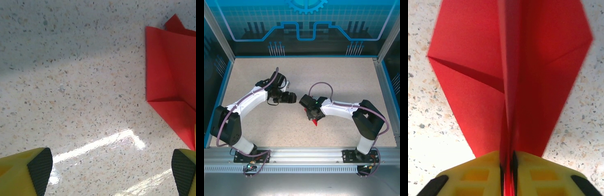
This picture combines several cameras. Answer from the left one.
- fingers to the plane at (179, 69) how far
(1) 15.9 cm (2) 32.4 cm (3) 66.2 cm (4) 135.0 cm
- 1
